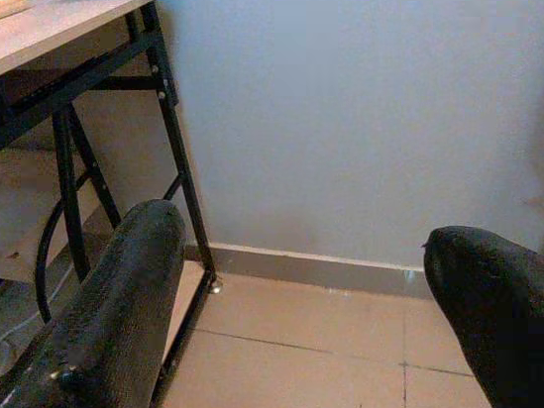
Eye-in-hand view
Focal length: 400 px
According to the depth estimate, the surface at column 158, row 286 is 0.08 m from the camera.
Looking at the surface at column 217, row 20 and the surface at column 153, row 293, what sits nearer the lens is the surface at column 153, row 293.
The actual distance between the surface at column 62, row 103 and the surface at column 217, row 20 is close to 0.30 m.
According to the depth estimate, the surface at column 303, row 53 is 0.66 m from the camera.
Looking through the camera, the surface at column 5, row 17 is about 0.52 m away.
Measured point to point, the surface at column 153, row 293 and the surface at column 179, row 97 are 0.74 m apart.
